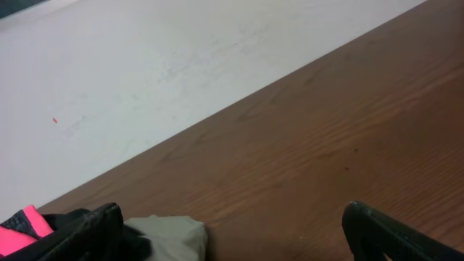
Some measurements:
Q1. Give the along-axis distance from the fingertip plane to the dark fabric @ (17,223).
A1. 3.6 in

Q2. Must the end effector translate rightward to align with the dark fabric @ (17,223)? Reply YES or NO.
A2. NO

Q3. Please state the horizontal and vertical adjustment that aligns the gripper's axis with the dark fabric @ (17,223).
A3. left 8.2 in; down 4.2 in

